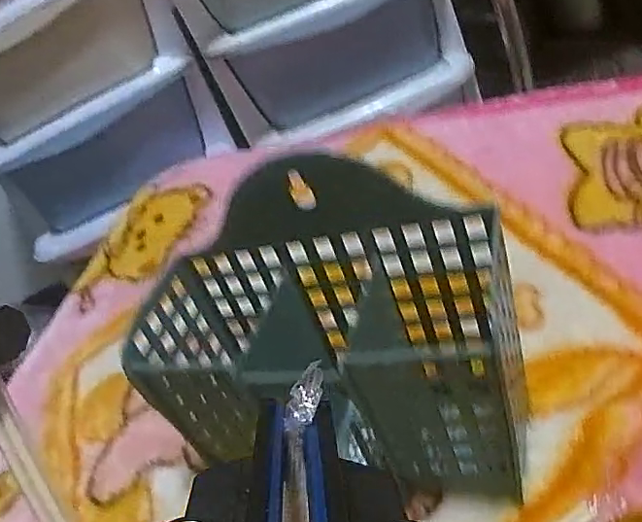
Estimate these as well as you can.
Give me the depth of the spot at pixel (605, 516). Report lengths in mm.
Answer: Approximately 233mm.
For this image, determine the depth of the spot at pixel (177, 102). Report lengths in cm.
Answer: About 79.9cm.
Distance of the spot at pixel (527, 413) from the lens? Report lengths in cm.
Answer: Its depth is about 29.5cm.
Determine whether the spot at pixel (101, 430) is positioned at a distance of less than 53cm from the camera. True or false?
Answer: true
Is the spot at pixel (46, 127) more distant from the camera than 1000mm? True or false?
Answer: false
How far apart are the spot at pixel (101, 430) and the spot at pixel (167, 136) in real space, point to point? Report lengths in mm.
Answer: Somewhere around 505mm.
